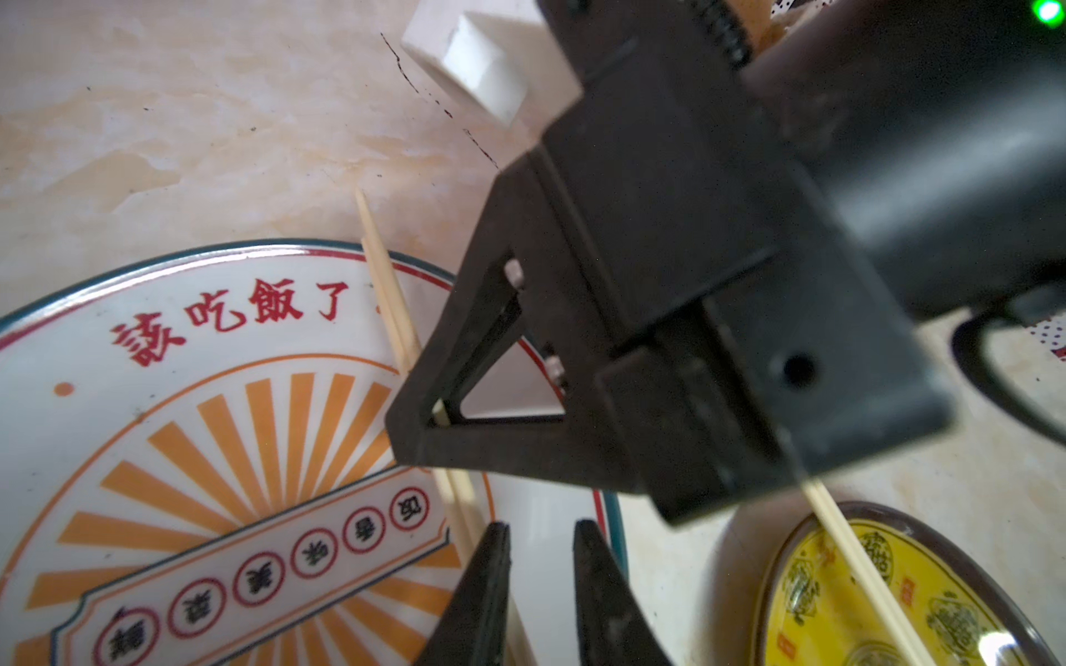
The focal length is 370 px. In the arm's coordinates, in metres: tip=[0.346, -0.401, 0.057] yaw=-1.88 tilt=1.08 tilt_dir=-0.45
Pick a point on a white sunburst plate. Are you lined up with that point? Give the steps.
White sunburst plate: at (216, 523)
Going straight down, the gripper lands at: (539, 541)
Gap right in the picture ≈ -0.088 m
Gap up in the picture ≈ 0.006 m
Picture right, in the arm's axes = (cos(yaw), sin(yaw)) = (cos(-1.88), sin(-1.88)) = (-0.304, -0.953)
Picture up, in the arm's axes = (-sin(yaw), cos(yaw)) = (0.953, -0.304)
Move = gap right × picture right + gap up × picture up = -0.088 × (-0.304, -0.953) + 0.006 × (0.953, -0.304) = (0.032, 0.082) m
Target = tip + move = (0.346, -0.401) + (0.032, 0.082) = (0.378, -0.319) m
Length of the move = √(0.032² + 0.082²) = 0.088 m
Lined up (within 0.02 m)? 0.088 ≥ 0.02, so no
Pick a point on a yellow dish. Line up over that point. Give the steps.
Yellow dish: at (816, 620)
Going straight down, the gripper lands at: (539, 541)
Gap right in the picture ≈ 0.122 m
Gap up in the picture ≈ -0.018 m
Picture right, in the arm's axes = (cos(yaw), sin(yaw)) = (cos(-1.88), sin(-1.88)) = (-0.304, -0.953)
Picture up, in the arm's axes = (-sin(yaw), cos(yaw)) = (0.953, -0.304)
Move = gap right × picture right + gap up × picture up = 0.122 × (-0.304, -0.953) + (-0.018) × (0.953, -0.304) = (-0.054, -0.111) m
Target = tip + move = (0.346, -0.401) + (-0.054, -0.111) = (0.292, -0.512) m
Length of the move = √((-0.054)² + (-0.111)²) = 0.123 m
Lined up already (within 0.02 m)? 0.123 ≥ 0.02, so no
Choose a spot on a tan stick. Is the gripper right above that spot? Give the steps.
Tan stick: at (856, 553)
Going straight down, the gripper lands at: (539, 541)
Gap right in the picture ≈ 0.129 m
Gap up in the picture ≈ 0.002 m
Picture right, in the arm's axes = (cos(yaw), sin(yaw)) = (cos(-1.88), sin(-1.88)) = (-0.304, -0.953)
Picture up, in the arm's axes = (-sin(yaw), cos(yaw)) = (0.953, -0.304)
Move = gap right × picture right + gap up × picture up = 0.129 × (-0.304, -0.953) + 0.002 × (0.953, -0.304) = (-0.037, -0.124) m
Target = tip + move = (0.346, -0.401) + (-0.037, -0.124) = (0.309, -0.525) m
Length of the move = √((-0.037)² + (-0.124)²) = 0.129 m
Lined up (within 0.02 m)? 0.129 ≥ 0.02, so no
